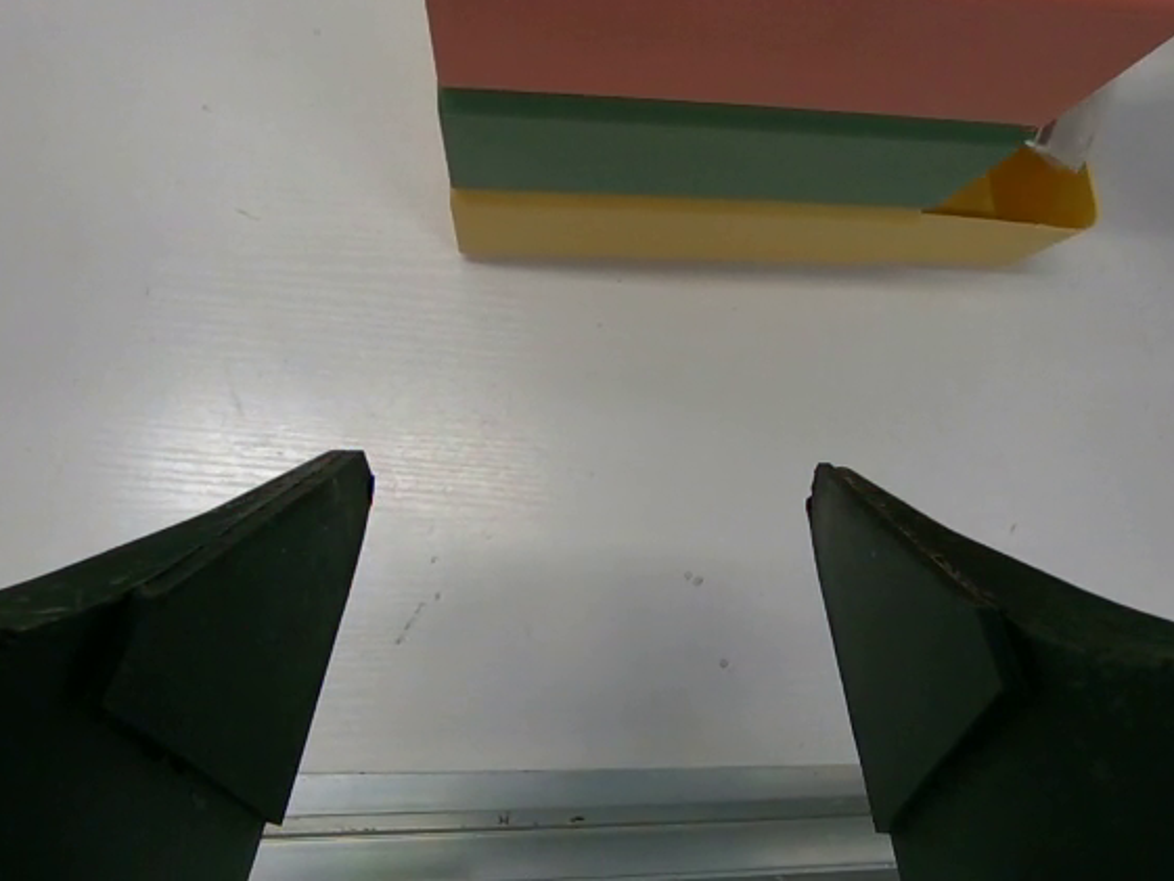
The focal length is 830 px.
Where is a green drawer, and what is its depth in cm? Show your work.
Pixel: (507, 139)
Edge pixels: (444, 138), (1001, 160)
Span in the image = √((1001 − 444)² + (160 − 138)²) = 557 px
Real span ≈ 19.3 cm
Depth = focal length × real span / span in the image = 830 × 19.3 / 557 = 28.8 cm
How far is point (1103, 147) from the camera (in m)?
0.452
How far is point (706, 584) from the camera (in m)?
0.378
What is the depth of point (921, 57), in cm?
22.6
